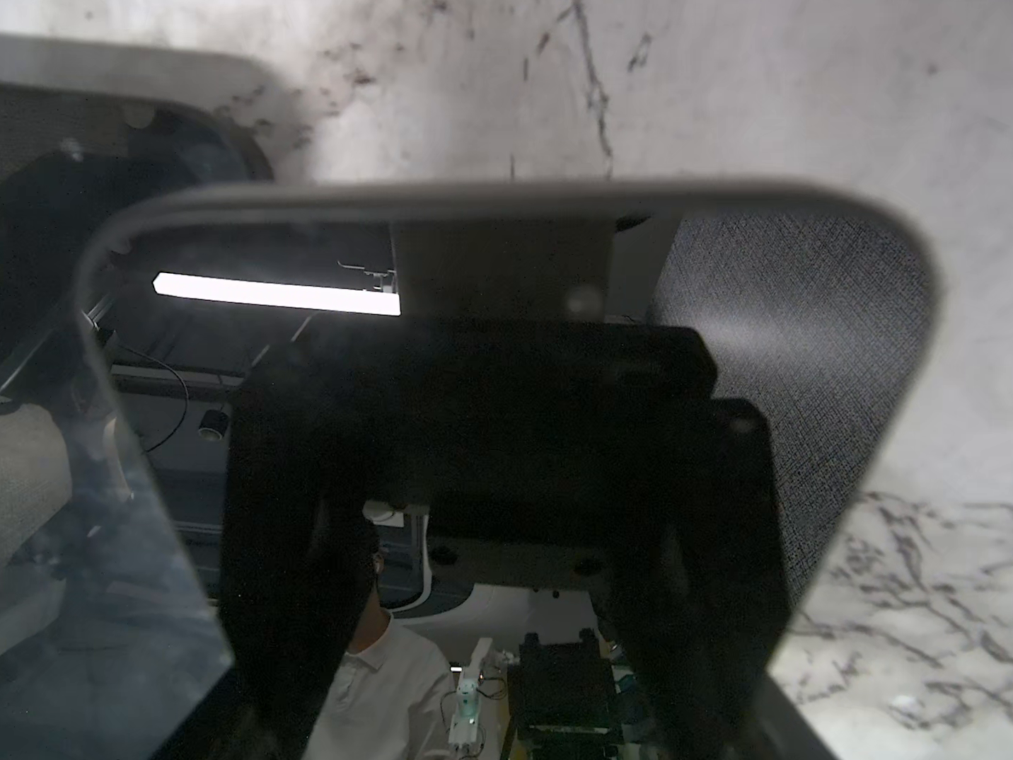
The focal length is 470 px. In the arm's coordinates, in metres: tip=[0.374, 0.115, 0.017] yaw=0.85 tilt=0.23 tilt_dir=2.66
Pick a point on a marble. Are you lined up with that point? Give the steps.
Marble: at (954, 89)
Going straight down, the gripper lands at: (467, 615)
Error right in the picture ~ 0.073 m
Error up in the picture ~ 0.092 m
Picture right, in the arm's axes = (cos(yaw), sin(yaw)) = (cos(0.85), sin(0.85)) = (0.660, 0.751)
Picture up, in the arm's axes = (-sin(yaw), cos(yaw)) = (-0.751, 0.660)
Move = error right * picture right + error up * picture up = 0.073 * (0.660, 0.751) + 0.092 * (-0.751, 0.660) = (-0.021, 0.116) m
Target = tip + move = (0.374, 0.115) + (-0.021, 0.116) = (0.353, 0.231) m
Distance to move = sqrt((-0.021)**2 + 0.116**2) = 0.118 m
Lined up (within 0.02 m)? 0.118 >= 0.02, so no
